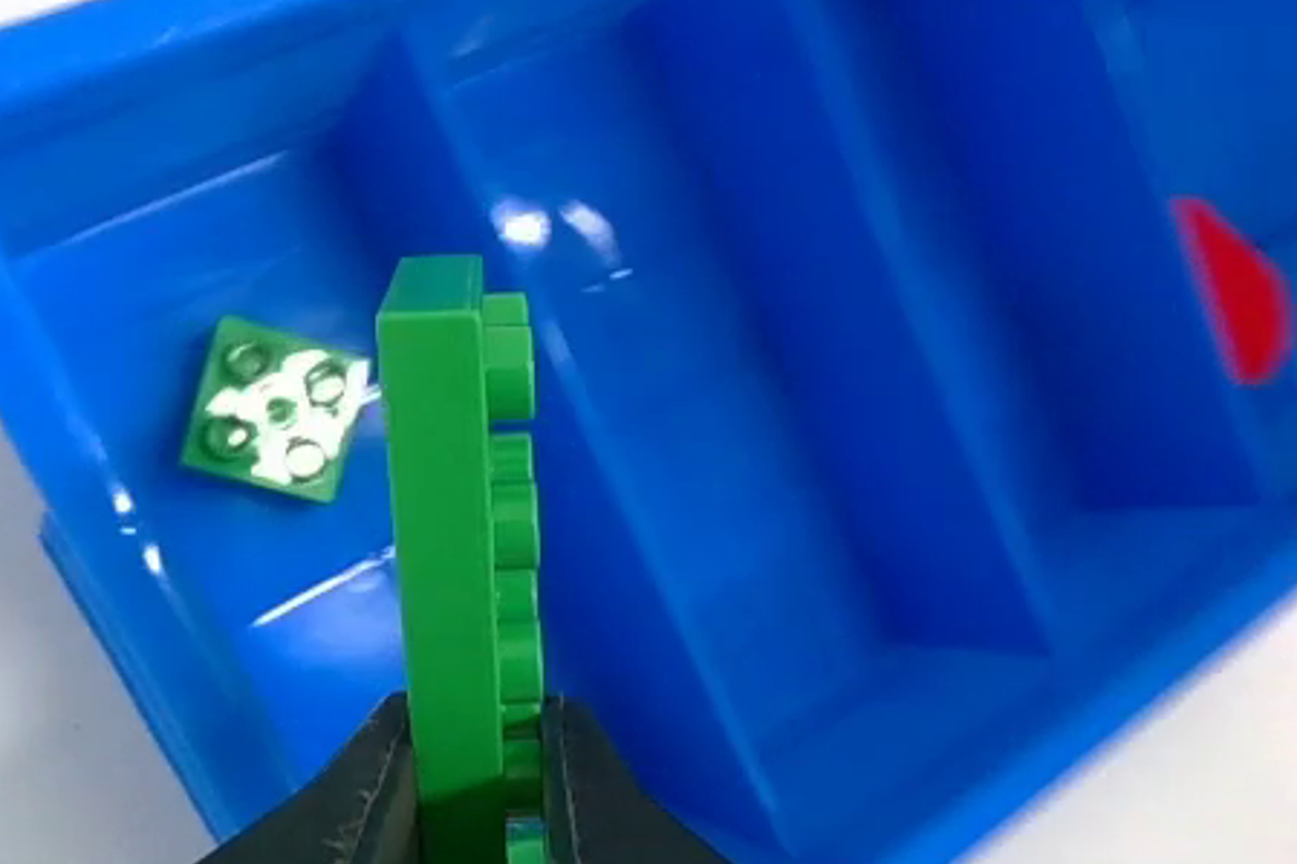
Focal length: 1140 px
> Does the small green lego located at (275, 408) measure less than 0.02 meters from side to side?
no
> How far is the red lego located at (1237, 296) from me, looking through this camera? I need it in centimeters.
Its depth is about 31.3 centimeters.
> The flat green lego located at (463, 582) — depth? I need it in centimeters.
Around 11.1 centimeters.
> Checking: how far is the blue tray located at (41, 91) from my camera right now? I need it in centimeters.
Its depth is about 16.1 centimeters.
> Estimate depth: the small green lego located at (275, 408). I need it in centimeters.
Approximately 23.9 centimeters.
